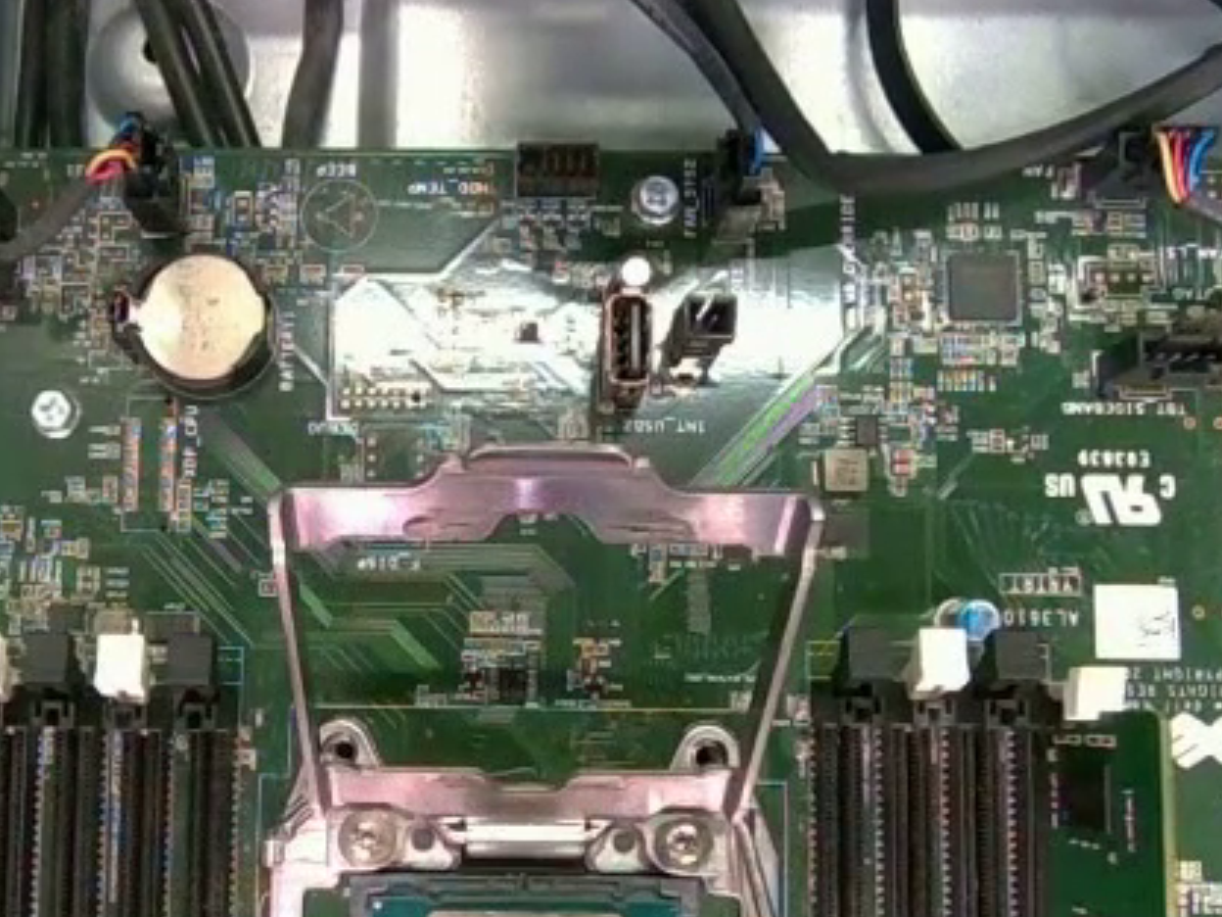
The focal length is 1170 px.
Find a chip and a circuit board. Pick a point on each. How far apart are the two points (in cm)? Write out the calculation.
Chip: at (979, 280), depth ≈ 18.4 cm
Circuit board: at (1070, 427), depth ≈ 18.1 cm
Gap across the image ≈ 2.7 cm
Depth gap = 18.4 − 18.1 = 0.3 cm
Distance = √(gap across the image² + depth gap²) = √(2.7² + 0.3²) = 2.7 cm
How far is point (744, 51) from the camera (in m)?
0.15
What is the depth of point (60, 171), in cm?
18.8
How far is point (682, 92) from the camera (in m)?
0.20
